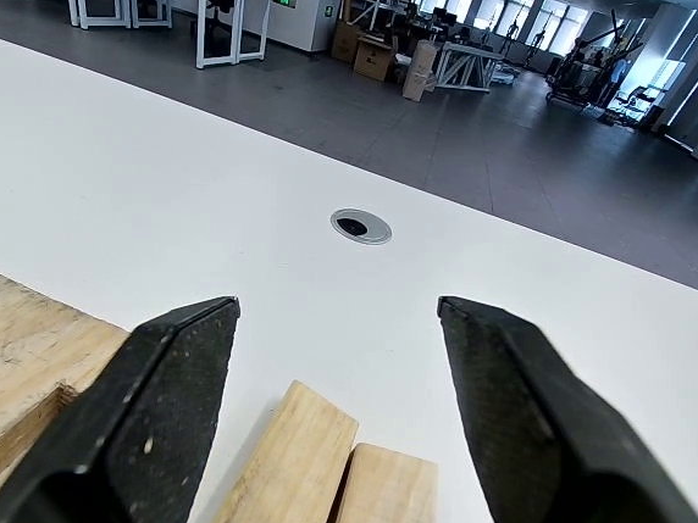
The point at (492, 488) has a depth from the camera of 7cm.
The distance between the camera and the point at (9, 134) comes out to 32cm.
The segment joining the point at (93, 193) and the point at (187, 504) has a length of 29cm.
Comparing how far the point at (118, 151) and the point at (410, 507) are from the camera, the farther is the point at (118, 151).
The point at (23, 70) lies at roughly 44cm from the camera.
